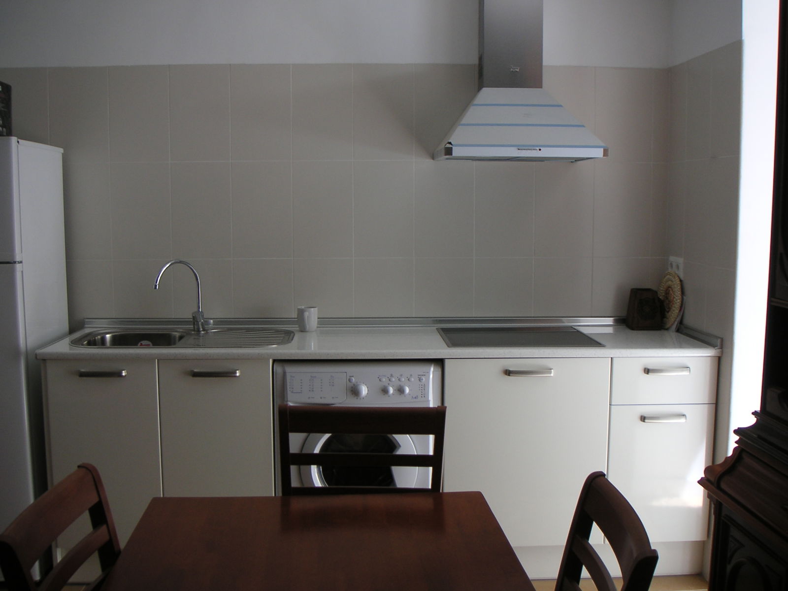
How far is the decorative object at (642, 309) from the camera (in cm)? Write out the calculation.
Endpoints: (644, 288), (644, 330)
True size ≈ 17.2 cm
Size in the image = 330 − 288 = 42 px
Focal length ≈ 860 px
Depth = focal length × true size ÷ size in the image = 860 × 17.2 ÷ 42 = 352.2 cm
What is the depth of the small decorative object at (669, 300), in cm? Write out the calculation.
Endpoints: (669, 270), (674, 330)
True size ≈ 24.0 cm
Size in the image = √((674 − 669)² + (330 − 270)²) = 60 px
Depth = focal length × true size ÷ size in the image = 860 × 24.0 ÷ 60 = 344.0 cm
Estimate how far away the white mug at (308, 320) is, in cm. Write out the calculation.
Endpoints: (307, 306), (307, 332)
True size ≈ 10.4 cm
Size in the image = 332 − 306 = 26 px
Depth = focal length × true size ÷ size in the image = 860 × 10.4 ÷ 26 = 344.0 cm
